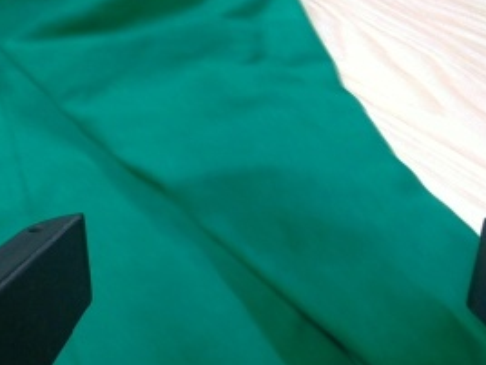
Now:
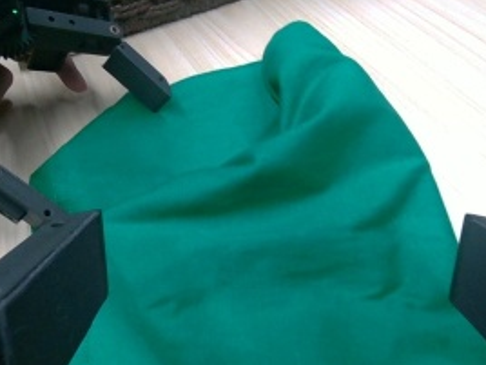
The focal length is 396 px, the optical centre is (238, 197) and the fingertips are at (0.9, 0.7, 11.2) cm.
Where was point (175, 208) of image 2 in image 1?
[71, 22]
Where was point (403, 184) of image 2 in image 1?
out of view
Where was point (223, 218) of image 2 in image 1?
[116, 30]
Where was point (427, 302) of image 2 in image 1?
[288, 61]
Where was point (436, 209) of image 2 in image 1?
[293, 5]
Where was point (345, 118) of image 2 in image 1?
out of view
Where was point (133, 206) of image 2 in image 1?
[34, 29]
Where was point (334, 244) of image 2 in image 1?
[208, 27]
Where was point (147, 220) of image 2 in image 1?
[49, 39]
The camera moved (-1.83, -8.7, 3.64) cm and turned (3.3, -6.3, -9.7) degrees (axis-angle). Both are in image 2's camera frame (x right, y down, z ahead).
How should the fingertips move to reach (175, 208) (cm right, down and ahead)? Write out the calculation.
Match in image 1: (71, 22)
Lens distortion: small
Corrected for the turn = (71, 22) rotated by (-3.3, 6.3, 9.7) degrees = (151, 34)
Shift in y = 34 − 208 = -174 px
Pixels from centre = 34 − 197 = -163 px
Depth = (focal length × move down − pixels from centre × move ahead) / shift = (396 × (-8.7) − (-163) × 3.64) / (-174) = (-3445.2 − (-593.32)) / (-174) = -2851.88 / (-174) = 16.4 cm
Right of the camera = (x − centre x) × depth / focal length = (175 − 238) × 16.4 / 396 = -2.6 cm
Down from the camera = (y − centre y) × depth / focal length = (208 − 197) × 16.4 / 396 = 0.5 cm
Offset = (right, down, depth) − fingertips = (-2.6, 0.5, 16.4) − (0.9, 0.7, 11.2) = (-3.5, -0.2, 5.2) cm
Between the fingers? no
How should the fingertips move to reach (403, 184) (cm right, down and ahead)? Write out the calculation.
Match in image 1: out of view, so can't triangulate
Depth by eye ≈ 17.4 cm
Right of the camera = (x − centre x) × depth / focal length = (403 − 238) × 17.4 / 396 = 7.2 cm
Down from the camera = (y − centre y) × depth / focal length = (184 − 197) × 17.4 / 396 = -0.6 cm
Offset = (right, down, depth) − fingertips = (7.2, -0.6, 17.4) − (0.9, 0.7, 11.2) = (6.3, -1.3, 6.2) cm
Between the fingers? no
